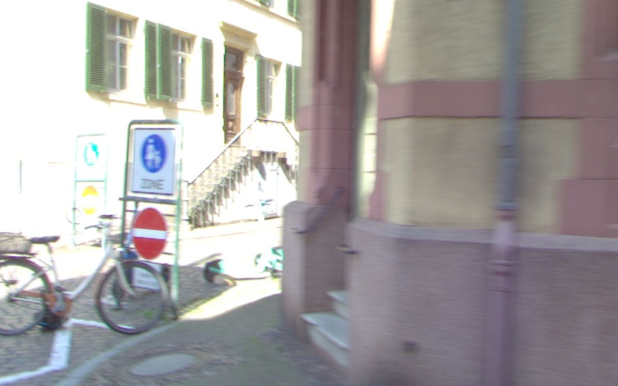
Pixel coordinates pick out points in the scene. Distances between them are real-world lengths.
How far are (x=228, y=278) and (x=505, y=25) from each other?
6189 millimetres

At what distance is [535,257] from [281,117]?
17.5 m

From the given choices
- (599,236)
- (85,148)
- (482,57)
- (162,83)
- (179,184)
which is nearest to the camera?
(599,236)

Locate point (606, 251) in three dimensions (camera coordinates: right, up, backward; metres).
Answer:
(1.56, -0.30, -2.93)

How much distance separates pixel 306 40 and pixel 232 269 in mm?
4423

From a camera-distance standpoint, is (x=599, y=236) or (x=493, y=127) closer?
(x=599, y=236)

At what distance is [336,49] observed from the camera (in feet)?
16.2

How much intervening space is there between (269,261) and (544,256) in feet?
20.6

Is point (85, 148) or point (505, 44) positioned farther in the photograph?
point (85, 148)

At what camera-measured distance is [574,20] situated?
10.2ft

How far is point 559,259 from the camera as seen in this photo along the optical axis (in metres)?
3.03

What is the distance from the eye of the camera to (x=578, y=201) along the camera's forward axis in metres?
3.10

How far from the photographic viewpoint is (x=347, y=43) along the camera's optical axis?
498 cm

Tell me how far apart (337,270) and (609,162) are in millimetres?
2573

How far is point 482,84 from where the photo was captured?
3.25 meters

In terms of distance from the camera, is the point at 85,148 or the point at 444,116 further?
the point at 85,148

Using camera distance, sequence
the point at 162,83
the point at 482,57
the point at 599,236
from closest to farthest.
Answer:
1. the point at 599,236
2. the point at 482,57
3. the point at 162,83

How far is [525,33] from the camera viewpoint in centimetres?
317

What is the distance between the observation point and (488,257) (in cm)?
315

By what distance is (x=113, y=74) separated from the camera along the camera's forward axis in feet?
48.8

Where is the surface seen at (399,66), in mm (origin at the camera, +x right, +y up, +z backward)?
(558, 747, -3554)

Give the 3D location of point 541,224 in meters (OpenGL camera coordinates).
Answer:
(1.31, -0.17, -3.18)

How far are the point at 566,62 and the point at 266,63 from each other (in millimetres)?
16638
